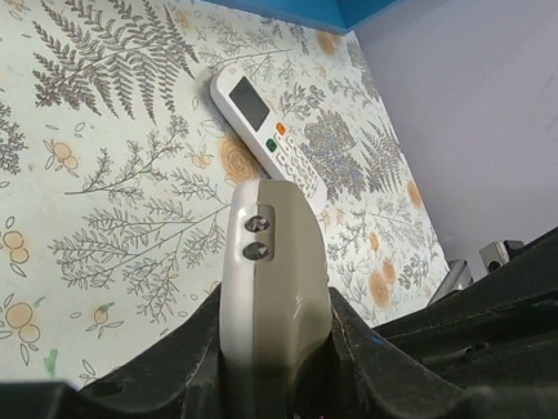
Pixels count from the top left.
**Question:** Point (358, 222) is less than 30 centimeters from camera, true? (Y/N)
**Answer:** N

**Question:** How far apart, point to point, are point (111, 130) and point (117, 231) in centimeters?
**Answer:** 6.5

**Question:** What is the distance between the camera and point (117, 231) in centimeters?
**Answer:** 29.4

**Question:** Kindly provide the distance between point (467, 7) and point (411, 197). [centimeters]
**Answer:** 26.2

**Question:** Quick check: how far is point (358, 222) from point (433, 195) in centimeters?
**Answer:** 27.1

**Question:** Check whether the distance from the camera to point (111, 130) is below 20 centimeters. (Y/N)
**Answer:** N

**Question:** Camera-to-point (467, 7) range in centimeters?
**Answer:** 67.7

